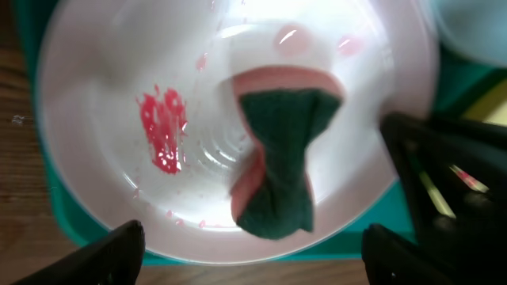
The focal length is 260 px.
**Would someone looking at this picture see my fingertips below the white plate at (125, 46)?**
yes

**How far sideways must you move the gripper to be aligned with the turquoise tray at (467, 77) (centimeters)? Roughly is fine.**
right by 14

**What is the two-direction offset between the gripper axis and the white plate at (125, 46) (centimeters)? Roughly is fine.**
left by 5 and up by 6

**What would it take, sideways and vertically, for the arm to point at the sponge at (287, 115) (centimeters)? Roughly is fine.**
right by 2 and up by 3

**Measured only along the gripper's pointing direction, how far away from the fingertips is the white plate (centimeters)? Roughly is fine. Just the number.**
5

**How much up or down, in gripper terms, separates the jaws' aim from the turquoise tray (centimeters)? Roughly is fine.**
up by 4

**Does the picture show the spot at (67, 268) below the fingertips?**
yes

